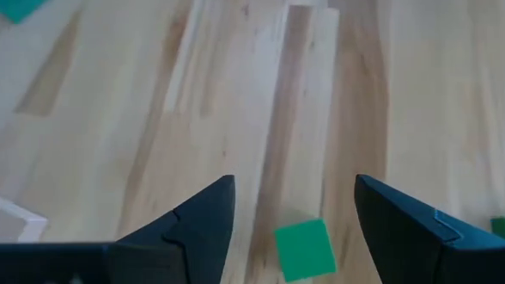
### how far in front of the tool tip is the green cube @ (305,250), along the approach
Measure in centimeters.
About 3.2 cm

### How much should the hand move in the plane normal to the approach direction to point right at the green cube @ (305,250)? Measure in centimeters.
Right by 0.9 cm; down by 6.1 cm

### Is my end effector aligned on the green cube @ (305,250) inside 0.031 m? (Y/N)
N

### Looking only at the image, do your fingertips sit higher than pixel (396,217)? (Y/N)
Y

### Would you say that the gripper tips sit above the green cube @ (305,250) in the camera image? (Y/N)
Y

